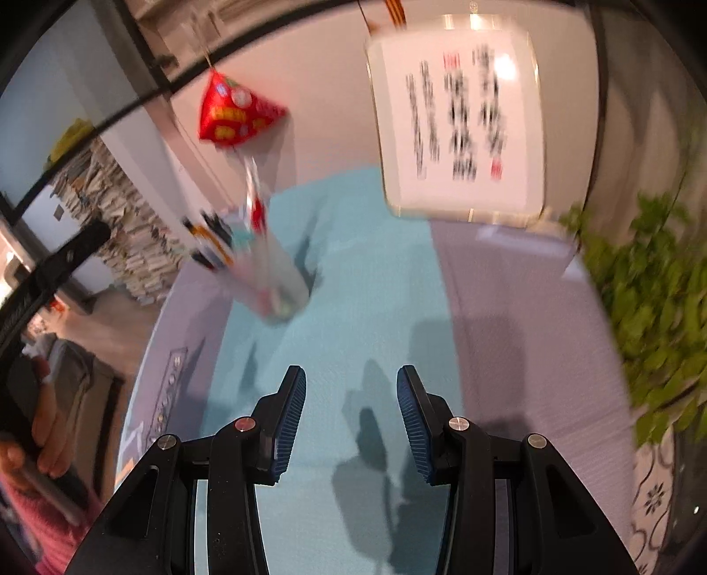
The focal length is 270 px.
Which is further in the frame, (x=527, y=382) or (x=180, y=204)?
(x=180, y=204)

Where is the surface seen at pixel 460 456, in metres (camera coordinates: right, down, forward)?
(0.031, 0.044, 0.064)

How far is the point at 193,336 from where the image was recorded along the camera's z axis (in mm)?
315

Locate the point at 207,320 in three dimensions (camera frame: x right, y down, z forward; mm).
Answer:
(-191, 23, 323)

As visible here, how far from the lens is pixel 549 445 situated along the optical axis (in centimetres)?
5.9

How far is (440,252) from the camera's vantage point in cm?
26.7

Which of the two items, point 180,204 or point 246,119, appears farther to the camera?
point 180,204

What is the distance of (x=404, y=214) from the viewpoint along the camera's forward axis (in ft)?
1.037

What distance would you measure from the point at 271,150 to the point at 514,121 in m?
0.567

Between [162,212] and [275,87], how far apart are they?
532 mm

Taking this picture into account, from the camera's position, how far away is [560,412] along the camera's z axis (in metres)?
0.145

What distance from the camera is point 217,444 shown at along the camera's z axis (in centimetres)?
6.5

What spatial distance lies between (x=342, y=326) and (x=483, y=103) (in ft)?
0.910

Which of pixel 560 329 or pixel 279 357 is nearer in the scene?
pixel 560 329

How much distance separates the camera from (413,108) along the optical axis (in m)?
0.241

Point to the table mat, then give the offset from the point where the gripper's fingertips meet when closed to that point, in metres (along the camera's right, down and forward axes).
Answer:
[376,288], offset (0.023, -0.050, 0.138)

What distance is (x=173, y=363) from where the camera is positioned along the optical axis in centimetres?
29.9

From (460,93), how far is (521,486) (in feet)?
1.055
